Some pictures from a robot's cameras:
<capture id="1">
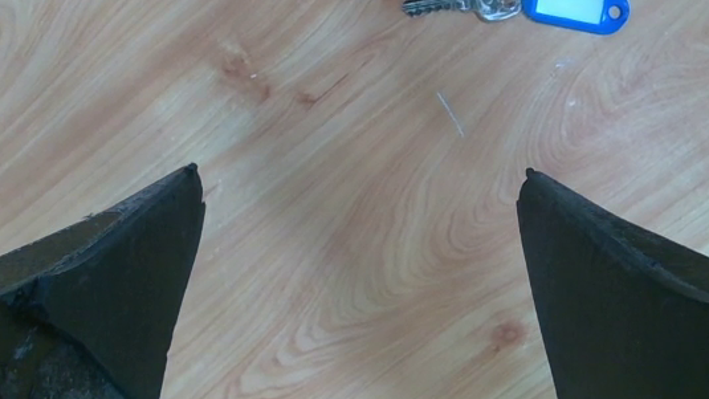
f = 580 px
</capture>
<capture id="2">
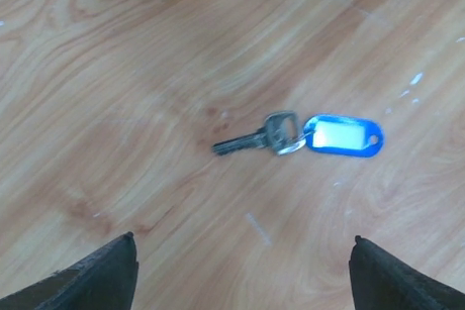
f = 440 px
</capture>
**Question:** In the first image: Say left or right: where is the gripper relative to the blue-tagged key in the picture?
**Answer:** Left

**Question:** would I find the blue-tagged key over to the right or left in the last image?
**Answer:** Right

